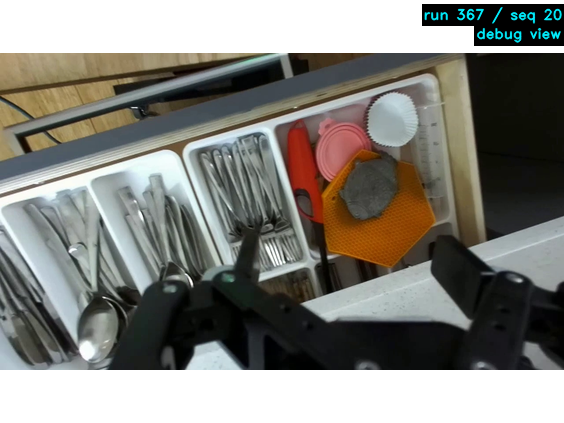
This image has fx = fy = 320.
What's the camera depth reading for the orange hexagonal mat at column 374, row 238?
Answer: about 49.4 cm
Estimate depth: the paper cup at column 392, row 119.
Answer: about 45.4 cm
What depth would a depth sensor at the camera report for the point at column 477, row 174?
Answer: about 45.2 cm
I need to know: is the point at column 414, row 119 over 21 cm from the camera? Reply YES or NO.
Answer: YES
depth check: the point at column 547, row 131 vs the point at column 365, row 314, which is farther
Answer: the point at column 547, row 131
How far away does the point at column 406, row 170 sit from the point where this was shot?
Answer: about 49.7 cm
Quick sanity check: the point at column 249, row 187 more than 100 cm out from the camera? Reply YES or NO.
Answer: NO
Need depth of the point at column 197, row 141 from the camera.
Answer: about 42.5 cm
